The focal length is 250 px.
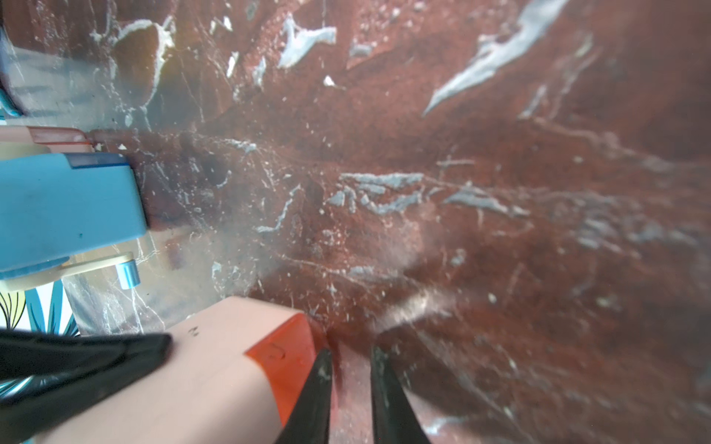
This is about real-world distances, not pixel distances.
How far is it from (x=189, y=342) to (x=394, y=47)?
125 mm

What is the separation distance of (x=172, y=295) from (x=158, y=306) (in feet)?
0.125

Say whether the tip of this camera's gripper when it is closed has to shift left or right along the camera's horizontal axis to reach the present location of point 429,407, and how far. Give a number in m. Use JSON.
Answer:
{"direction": "right", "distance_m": 0.029}

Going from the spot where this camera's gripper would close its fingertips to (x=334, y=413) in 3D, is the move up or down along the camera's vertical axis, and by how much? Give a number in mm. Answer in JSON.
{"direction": "down", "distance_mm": 38}

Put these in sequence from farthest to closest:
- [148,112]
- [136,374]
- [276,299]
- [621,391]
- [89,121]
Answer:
[89,121] > [148,112] > [276,299] > [136,374] > [621,391]

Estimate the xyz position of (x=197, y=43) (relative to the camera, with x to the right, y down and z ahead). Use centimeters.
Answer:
(-7.0, -7.5, 11.5)

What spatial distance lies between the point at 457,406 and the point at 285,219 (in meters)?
0.091

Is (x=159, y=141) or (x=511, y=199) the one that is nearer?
(x=511, y=199)

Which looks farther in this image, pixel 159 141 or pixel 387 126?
pixel 159 141

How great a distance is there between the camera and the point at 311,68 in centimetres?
8.6

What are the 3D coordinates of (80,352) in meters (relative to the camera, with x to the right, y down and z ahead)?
(-0.100, 0.046, 0.092)

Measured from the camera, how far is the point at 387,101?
0.075 meters

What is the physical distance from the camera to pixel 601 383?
0.203ft

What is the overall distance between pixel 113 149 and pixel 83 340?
162mm

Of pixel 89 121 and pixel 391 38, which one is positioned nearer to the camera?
pixel 391 38

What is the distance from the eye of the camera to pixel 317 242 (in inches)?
4.02

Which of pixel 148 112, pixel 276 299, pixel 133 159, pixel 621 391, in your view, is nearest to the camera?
pixel 621 391

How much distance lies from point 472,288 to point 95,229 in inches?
8.85

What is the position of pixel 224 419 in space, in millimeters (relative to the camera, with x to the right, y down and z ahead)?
(-35, 53, 70)

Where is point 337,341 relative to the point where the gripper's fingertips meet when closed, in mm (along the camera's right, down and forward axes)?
(-6, -1, 13)

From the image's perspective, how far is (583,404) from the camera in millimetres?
65

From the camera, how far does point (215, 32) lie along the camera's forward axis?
0.349 ft

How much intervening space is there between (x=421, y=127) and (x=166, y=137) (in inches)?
5.96

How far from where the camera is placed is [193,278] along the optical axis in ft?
0.559

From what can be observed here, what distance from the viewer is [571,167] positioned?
56mm

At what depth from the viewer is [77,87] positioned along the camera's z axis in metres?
0.208

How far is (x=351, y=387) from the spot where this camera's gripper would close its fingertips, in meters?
0.024
